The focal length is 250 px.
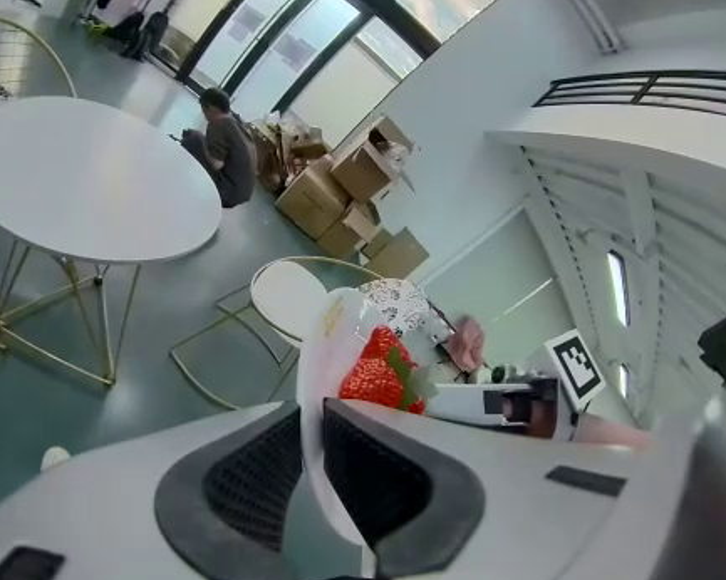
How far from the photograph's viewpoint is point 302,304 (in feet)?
2.80

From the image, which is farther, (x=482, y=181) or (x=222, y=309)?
(x=482, y=181)

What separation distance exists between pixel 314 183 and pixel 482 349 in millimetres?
4361

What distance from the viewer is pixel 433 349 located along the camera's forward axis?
4485 mm

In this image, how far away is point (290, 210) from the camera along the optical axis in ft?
7.61

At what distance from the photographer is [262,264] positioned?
1602 mm

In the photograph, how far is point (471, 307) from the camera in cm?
445.8

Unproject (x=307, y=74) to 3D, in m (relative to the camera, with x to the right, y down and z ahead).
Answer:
(-0.593, -2.774, 2.584)

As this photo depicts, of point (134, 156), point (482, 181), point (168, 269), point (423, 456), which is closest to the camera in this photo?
point (423, 456)

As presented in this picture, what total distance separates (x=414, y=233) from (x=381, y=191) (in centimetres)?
131.6

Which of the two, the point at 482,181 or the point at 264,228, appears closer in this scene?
the point at 264,228

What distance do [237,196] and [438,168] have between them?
2724mm

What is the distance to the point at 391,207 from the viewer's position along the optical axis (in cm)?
339.7

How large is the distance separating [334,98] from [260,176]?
154.6 centimetres

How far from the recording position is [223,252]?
1350 mm

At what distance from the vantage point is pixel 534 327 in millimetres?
4845

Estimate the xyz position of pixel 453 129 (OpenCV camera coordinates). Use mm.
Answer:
(1214, -1991, 2883)

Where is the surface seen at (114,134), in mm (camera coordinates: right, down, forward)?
(-489, -321, 309)

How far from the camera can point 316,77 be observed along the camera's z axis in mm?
2625

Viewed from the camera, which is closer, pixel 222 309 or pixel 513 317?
pixel 222 309

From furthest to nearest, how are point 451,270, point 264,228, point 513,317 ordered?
point 513,317
point 451,270
point 264,228

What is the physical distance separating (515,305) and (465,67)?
3.89 metres

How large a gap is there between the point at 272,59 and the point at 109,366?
3777 mm
